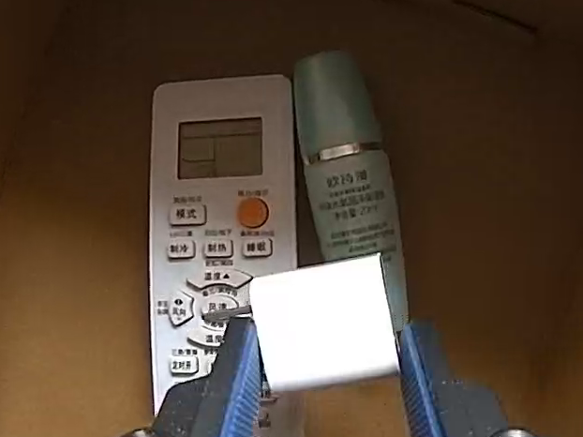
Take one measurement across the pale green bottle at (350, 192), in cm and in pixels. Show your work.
True size ~ 2.6 cm
Edge pixels: (308, 201), (393, 183)
Size in the image = sqrt((393 - 308)**2 + (201 - 183)**2) = 87 px
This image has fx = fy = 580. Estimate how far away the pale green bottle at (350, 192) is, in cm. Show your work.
Depth = focal length * true size / size in the image = 580 * 2.6 / 87 = 17.3 cm
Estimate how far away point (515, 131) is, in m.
0.19
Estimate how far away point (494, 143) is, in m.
0.19
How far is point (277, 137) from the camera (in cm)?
18.2
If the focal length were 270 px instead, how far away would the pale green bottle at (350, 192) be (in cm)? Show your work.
Depth = focal length * true size / size in the image = 270 * 2.6 / 87 = 8.1 cm
